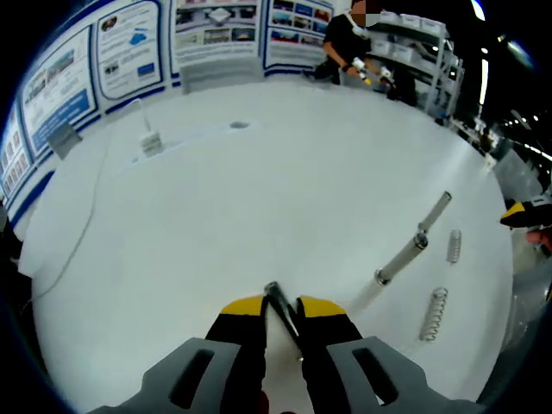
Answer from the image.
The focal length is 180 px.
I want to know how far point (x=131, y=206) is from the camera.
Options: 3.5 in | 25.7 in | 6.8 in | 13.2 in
6.8 in

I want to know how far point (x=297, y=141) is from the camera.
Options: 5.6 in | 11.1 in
11.1 in

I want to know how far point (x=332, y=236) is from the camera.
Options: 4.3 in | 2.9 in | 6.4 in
6.4 in

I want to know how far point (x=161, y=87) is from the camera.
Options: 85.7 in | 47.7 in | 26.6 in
47.7 in

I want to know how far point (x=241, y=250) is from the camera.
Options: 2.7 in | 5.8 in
5.8 in

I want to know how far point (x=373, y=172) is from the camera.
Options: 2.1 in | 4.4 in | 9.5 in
9.5 in

